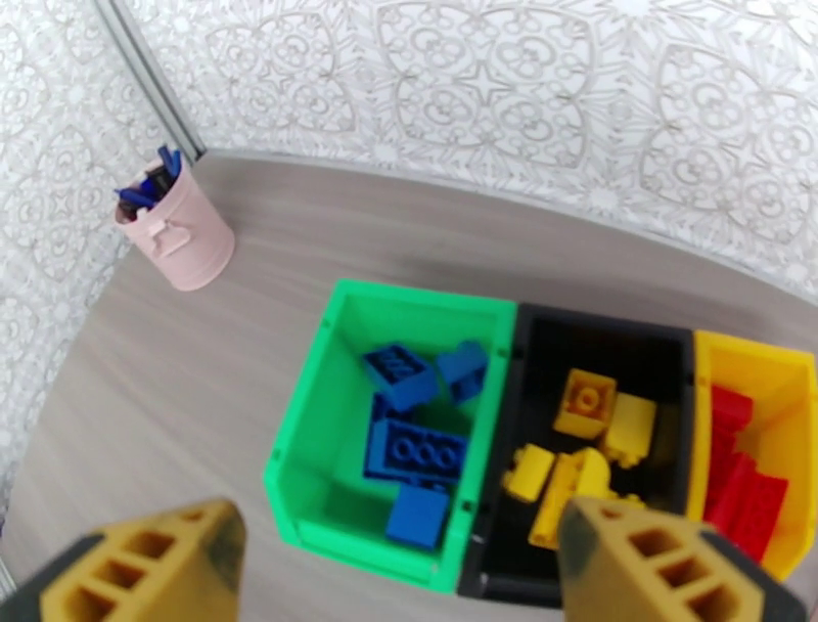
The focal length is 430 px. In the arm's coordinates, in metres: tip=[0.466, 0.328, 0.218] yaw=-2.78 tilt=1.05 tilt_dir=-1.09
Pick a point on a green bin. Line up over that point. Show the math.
Green bin: at (307, 409)
Spot straight below the gripper: (460, 540)
Gap right in the picture ≈ -0.091 m
Gap up in the picture ≈ 0.081 m
Picture right, in the arm's axes = (cos(yaw), sin(yaw)) = (cos(-2.78), sin(-2.78)) = (-0.935, -0.354)
Picture up, in the arm's axes = (-sin(yaw), cos(yaw)) = (0.354, -0.935)
Move = gap right × picture right + gap up × picture up = -0.091 × (-0.935, -0.354) + 0.081 × (0.354, -0.935) = (0.114, -0.044) m
Goal = tip + move = (0.466, 0.328) + (0.114, -0.044) = (0.580, 0.284) m
Length of the move = √(0.114² + (-0.044)²) = 0.122 m
Lined up to begin with (within 0.02 m)? 0.122 ≥ 0.02, so no
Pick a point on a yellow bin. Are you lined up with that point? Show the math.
Yellow bin: at (762, 357)
Spot straight below the gripper: (460, 540)
Gap right in the picture ≈ 0.215 m
Gap up in the picture ≈ 0.077 m
Picture right, in the arm's axes = (cos(yaw), sin(yaw)) = (cos(-2.78), sin(-2.78)) = (-0.935, -0.354)
Picture up, in the arm's axes = (-sin(yaw), cos(yaw)) = (0.354, -0.935)
Move = gap right × picture right + gap up × picture up = 0.215 × (-0.935, -0.354) + 0.077 × (0.354, -0.935) = (-0.174, -0.148) m
Goal = tip + move = (0.466, 0.328) + (-0.174, -0.148) = (0.292, 0.180) m
Length of the move = √((-0.174)² + (-0.148)²) = 0.228 m
Lined up (within 0.02 m)? 0.228 ≥ 0.02, so no
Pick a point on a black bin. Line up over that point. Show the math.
Black bin: at (603, 332)
Spot straight below the gripper: (460, 540)
Gap right in the picture ≈ 0.093 m
Gap up in the picture ≈ 0.111 m
Picture right, in the arm's axes = (cos(yaw), sin(yaw)) = (cos(-2.78), sin(-2.78)) = (-0.935, -0.354)
Picture up, in the arm's axes = (-sin(yaw), cos(yaw)) = (0.354, -0.935)
Move = gap right × picture right + gap up × picture up = 0.093 × (-0.935, -0.354) + 0.111 × (0.354, -0.935) = (-0.048, -0.137) m
Goal = tip + move = (0.466, 0.328) + (-0.048, -0.137) = (0.418, 0.191) m
Length of the move = √((-0.048)² + (-0.137)²) = 0.145 m
Lined up to begin with (within 0.02 m)? 0.145 ≥ 0.02, so no
